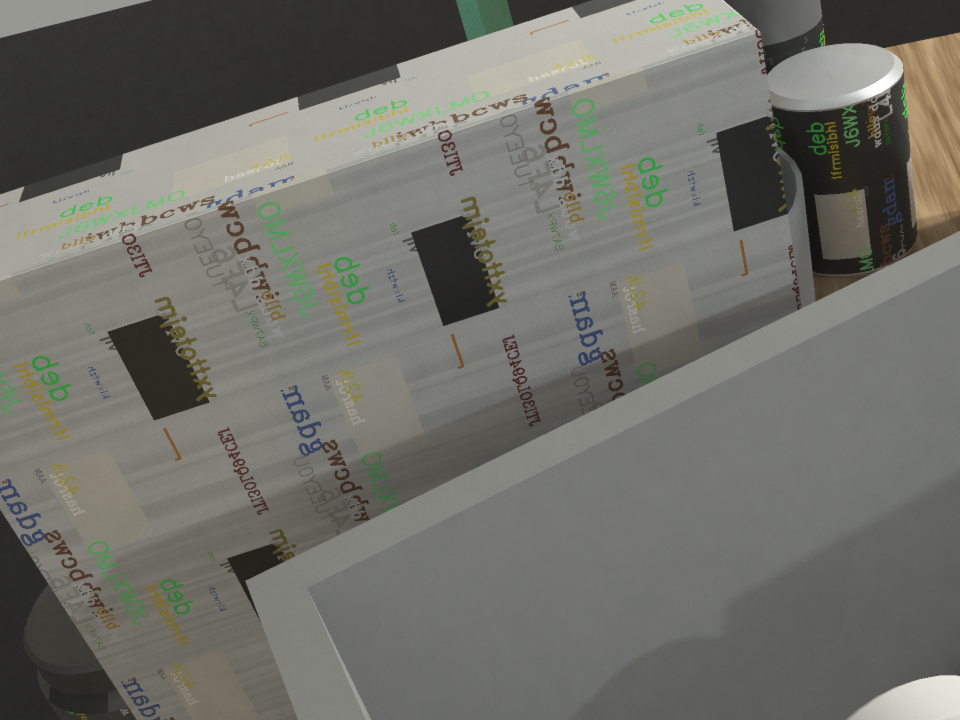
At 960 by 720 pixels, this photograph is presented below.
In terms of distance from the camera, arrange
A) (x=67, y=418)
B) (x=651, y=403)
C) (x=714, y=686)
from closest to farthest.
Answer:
1. (x=651, y=403)
2. (x=67, y=418)
3. (x=714, y=686)

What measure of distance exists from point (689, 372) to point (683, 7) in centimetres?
9.4

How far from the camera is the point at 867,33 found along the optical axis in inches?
120.28

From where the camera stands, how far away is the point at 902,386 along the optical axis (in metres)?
0.31

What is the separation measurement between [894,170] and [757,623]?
0.40m

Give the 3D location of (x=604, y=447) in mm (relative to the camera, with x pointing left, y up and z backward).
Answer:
(-28, -20, -285)

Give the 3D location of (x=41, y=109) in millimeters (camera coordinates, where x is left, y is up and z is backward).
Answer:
(1538, 879, -4373)

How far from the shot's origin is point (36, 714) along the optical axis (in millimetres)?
1889

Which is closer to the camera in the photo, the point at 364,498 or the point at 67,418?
the point at 67,418

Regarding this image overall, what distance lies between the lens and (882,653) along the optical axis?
0.36 metres

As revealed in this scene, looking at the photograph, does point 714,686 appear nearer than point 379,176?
No

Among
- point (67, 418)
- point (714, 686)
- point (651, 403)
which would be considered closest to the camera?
point (651, 403)

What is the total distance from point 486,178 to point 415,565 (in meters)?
0.09

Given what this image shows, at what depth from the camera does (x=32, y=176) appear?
12.590 feet

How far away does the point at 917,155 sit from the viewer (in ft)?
2.57

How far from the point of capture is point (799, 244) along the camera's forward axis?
1.948 feet

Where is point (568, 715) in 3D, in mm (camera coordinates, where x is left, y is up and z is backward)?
(-23, -91, -321)

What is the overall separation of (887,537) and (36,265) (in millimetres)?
230

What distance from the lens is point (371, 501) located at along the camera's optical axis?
1.133 ft

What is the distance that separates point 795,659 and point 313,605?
0.15 m

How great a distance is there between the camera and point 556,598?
11.83 inches

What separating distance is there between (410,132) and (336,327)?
0.174 ft
